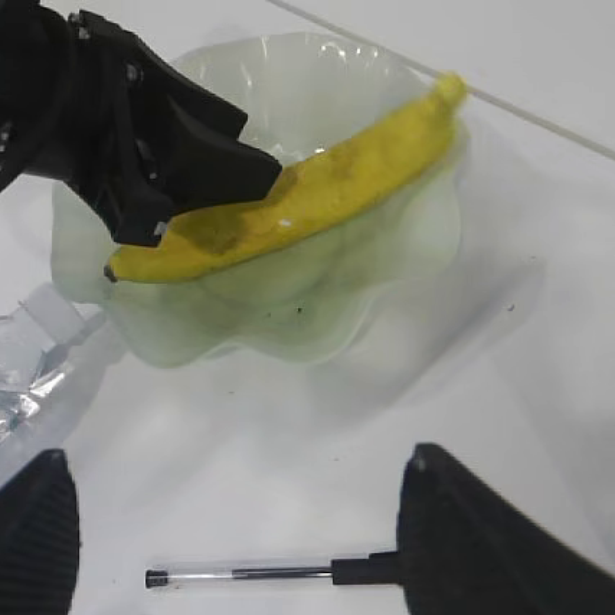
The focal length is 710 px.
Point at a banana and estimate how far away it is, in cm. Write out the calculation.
Location: (343, 180)
Opposite edges: (142, 282), (454, 116)
Apparent size = √((454 − 142)² + (282 − 116)²) = 353 px
Actual size ≈ 17.5 cm
Distance = focal length × actual size / apparent size = 710 × 17.5 / 353 = 35.2 cm
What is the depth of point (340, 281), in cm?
38.1
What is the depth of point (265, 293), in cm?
38.8
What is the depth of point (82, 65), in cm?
26.7
